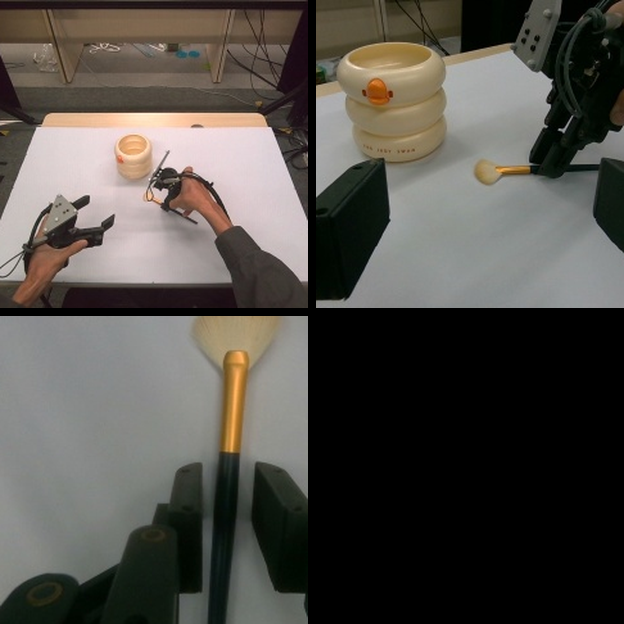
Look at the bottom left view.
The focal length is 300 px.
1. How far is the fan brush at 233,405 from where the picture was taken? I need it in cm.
approximately 10.3 centimetres
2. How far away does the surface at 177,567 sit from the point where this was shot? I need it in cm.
approximately 6.2 centimetres
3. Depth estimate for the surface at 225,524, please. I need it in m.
approximately 0.095 metres
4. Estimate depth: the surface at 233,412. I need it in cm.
approximately 10.3 centimetres
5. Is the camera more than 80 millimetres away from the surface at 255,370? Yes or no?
yes
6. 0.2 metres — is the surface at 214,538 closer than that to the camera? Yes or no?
yes
